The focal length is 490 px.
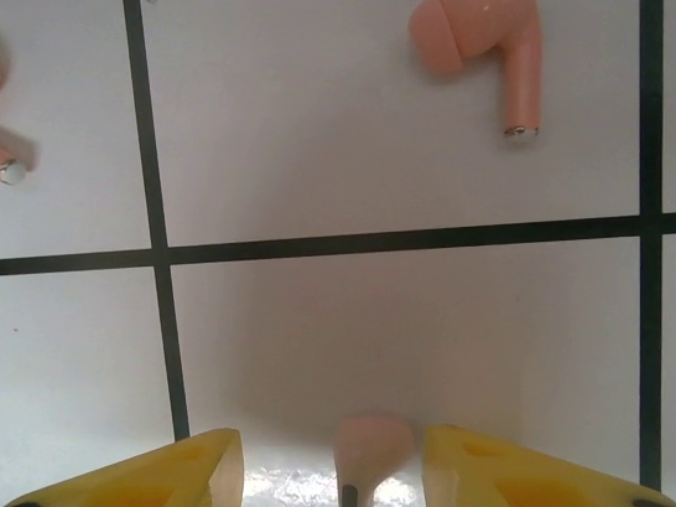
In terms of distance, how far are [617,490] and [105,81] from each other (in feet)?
0.390

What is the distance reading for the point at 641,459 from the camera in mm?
98

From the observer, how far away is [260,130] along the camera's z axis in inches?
4.00

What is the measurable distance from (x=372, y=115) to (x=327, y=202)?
0.019m

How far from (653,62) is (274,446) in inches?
4.22

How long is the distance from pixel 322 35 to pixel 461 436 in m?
0.080

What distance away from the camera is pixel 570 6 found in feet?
0.302

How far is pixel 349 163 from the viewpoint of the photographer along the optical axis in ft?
0.328

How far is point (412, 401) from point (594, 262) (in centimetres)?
4.5

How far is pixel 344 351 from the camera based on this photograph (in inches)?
4.08

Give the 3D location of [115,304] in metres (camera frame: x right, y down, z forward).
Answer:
(-0.051, 0.012, 0.110)

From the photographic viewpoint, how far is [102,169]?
0.107 metres

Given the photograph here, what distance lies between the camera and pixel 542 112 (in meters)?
0.094

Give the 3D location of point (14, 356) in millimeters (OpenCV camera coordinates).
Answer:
(-79, 25, 115)

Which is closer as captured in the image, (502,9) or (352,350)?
(502,9)

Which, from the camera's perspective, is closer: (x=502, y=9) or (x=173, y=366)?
(x=502, y=9)

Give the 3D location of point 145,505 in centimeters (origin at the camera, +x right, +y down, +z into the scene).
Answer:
(-2.9, 3.7, 7.0)

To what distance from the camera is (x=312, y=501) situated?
0.355ft

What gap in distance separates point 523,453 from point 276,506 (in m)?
0.060

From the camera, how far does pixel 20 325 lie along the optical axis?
0.374 feet
